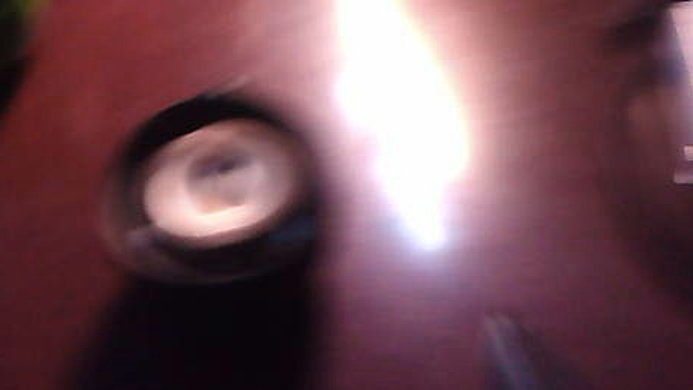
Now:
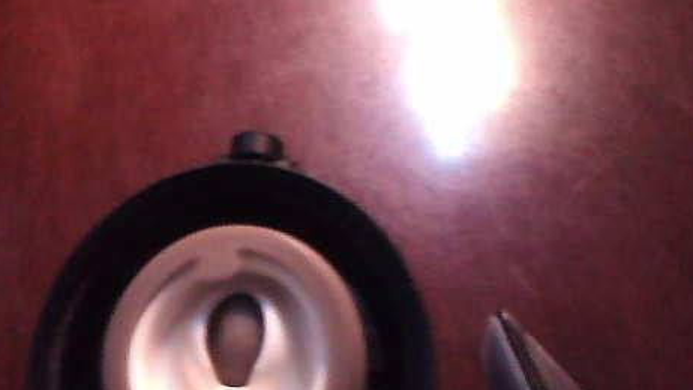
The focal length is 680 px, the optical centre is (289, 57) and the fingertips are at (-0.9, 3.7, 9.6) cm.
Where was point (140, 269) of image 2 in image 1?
[163, 154]
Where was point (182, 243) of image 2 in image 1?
[186, 138]
